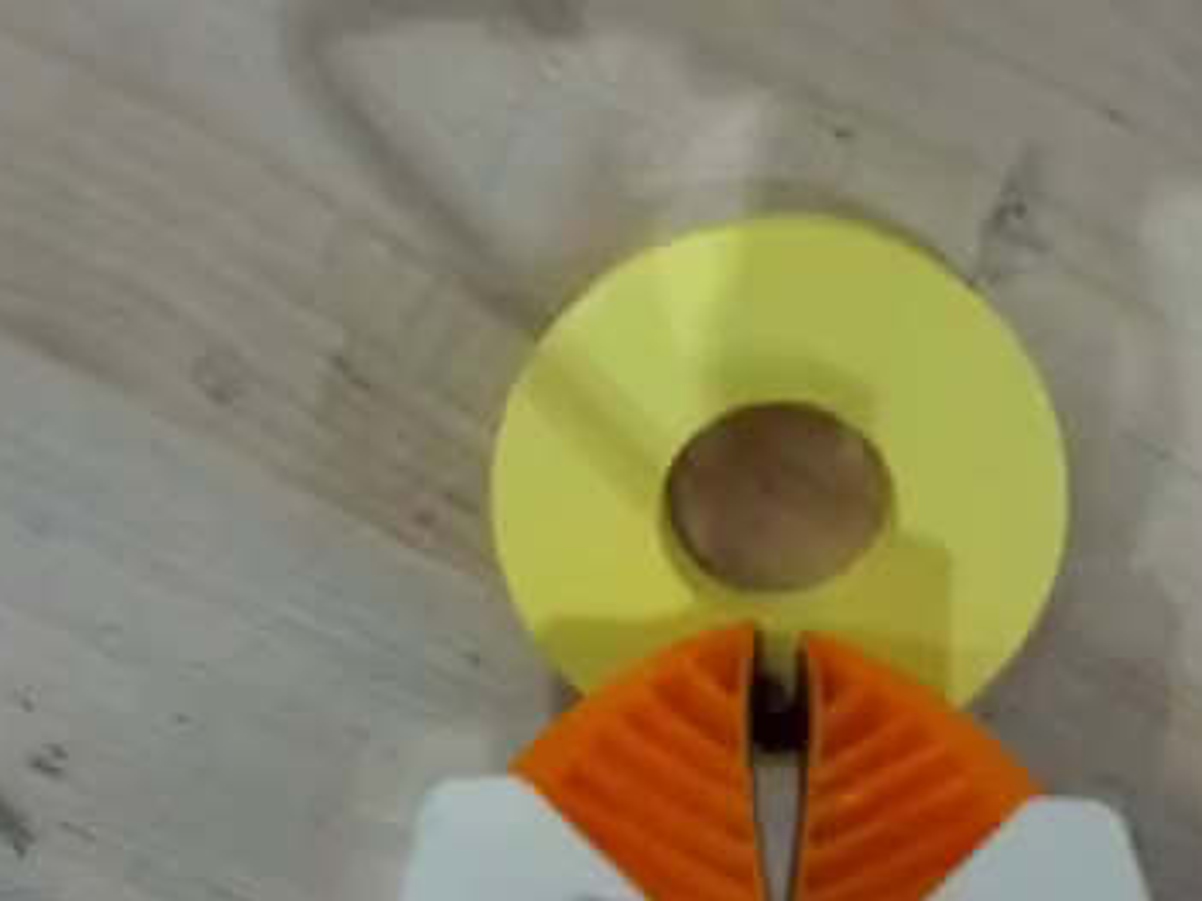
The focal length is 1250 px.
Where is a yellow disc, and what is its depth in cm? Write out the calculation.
Location: (782, 310)
Edges: (498, 448), (1063, 463)
Size in the image = sqrt((1063 - 498)^2 + (463 - 448)^2) = 565 px
Real size ≈ 8.7 cm
Depth = focal length * real size / size in the image = 1250 * 8.7 / 565 = 19.2 cm
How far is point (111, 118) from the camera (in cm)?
18.7
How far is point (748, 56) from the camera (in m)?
0.184
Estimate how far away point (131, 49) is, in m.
0.184
